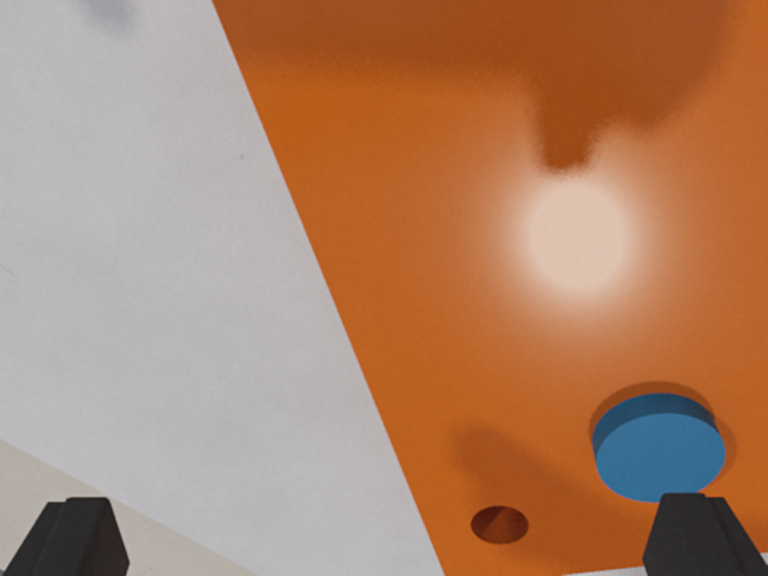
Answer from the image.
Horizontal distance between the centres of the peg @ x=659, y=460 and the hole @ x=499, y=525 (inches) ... 2.2 inches
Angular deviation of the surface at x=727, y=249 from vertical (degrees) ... 90 deg
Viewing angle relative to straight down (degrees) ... 33 deg
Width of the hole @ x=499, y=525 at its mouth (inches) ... 0.7 inches
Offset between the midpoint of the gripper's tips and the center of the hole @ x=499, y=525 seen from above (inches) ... 3.6 inches
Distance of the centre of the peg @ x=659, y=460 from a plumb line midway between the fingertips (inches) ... 3.2 inches
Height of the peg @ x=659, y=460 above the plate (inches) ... 0.3 inches
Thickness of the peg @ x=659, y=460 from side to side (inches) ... 1.3 inches
